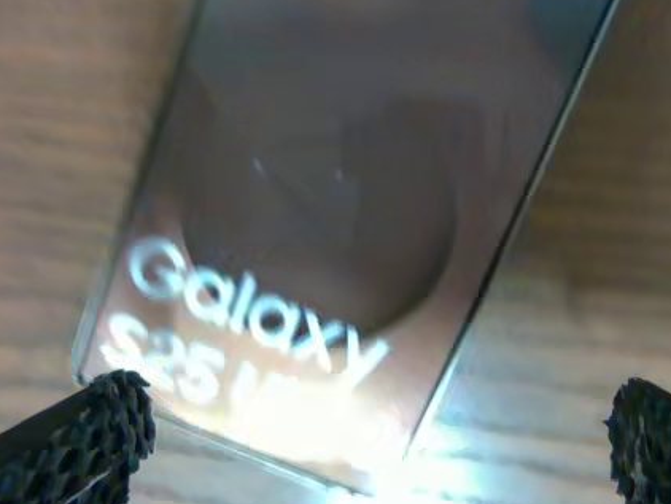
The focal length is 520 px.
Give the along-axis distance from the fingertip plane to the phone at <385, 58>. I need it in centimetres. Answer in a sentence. In the pointing direction, the distance still to close between the jaws and the phone at <385, 58> is 4.4 centimetres.
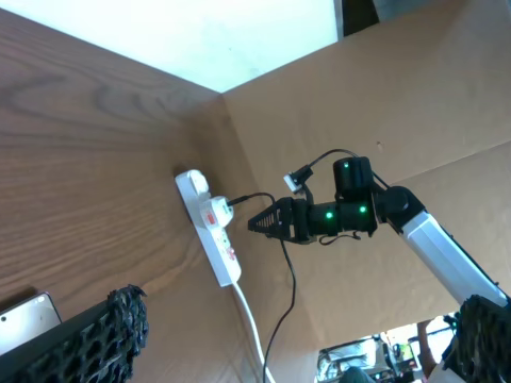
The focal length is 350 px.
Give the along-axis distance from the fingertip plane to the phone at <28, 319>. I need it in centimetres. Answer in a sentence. In the pointing direction, the distance still to close between the jaws and the phone at <28, 319> is 12.4 centimetres.
